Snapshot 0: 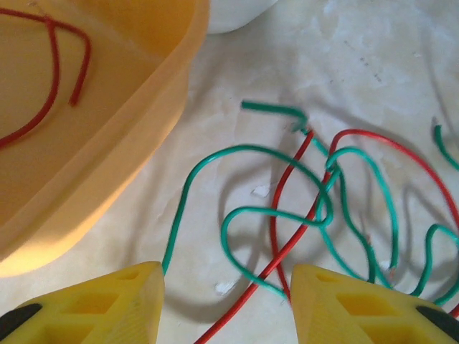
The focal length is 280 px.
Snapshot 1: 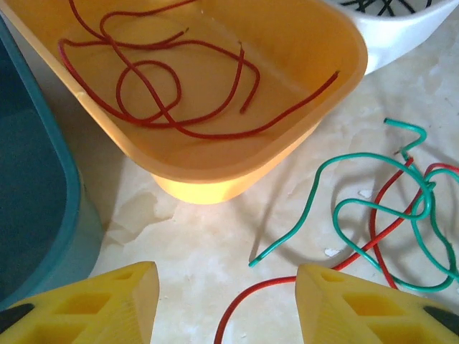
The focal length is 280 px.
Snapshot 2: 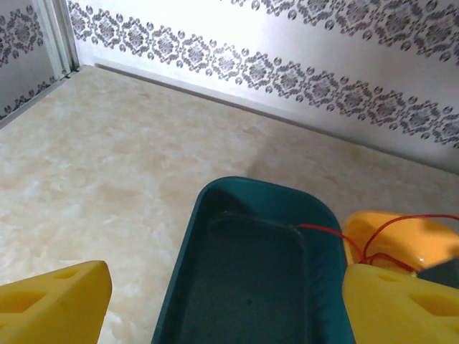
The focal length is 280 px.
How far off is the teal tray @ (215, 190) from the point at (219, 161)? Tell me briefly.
I'd say 11.9 centimetres.

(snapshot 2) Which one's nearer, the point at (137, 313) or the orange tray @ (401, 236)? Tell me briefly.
That's the point at (137, 313).

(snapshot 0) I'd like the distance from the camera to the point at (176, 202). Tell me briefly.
It's 14.3 centimetres away.

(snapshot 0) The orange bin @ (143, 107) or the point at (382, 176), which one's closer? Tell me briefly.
The orange bin @ (143, 107), by the look of it.

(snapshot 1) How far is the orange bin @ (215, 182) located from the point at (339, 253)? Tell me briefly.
Roughly 10.3 centimetres in a straight line.

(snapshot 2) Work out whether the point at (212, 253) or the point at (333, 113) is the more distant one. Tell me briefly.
It would be the point at (333, 113).

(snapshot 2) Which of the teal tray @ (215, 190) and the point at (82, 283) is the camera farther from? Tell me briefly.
Looks like the teal tray @ (215, 190).

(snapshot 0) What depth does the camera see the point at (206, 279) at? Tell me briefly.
Approximately 13.1 centimetres.

